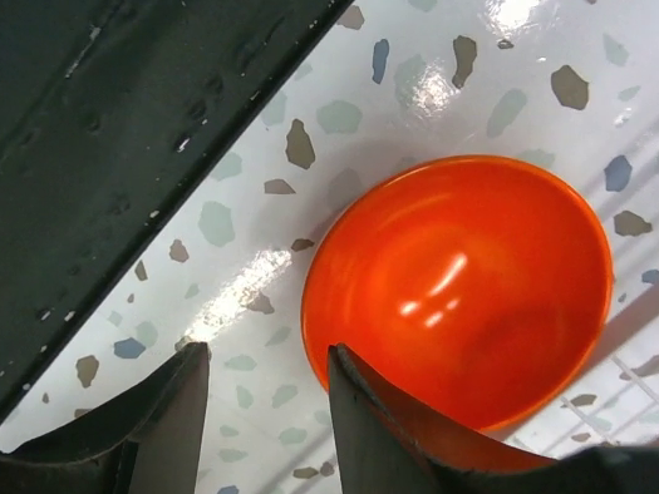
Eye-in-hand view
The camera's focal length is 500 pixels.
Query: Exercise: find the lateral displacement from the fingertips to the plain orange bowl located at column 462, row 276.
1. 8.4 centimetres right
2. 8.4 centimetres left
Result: 1. 8.4 centimetres right
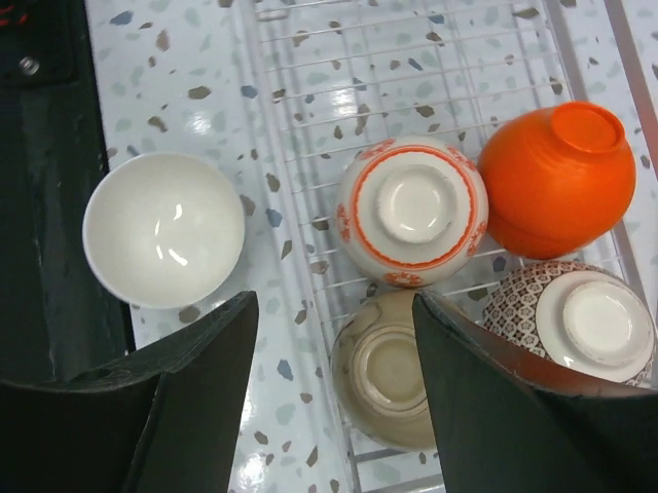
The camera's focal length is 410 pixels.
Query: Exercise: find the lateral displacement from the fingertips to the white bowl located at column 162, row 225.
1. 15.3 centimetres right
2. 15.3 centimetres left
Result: 2. 15.3 centimetres left
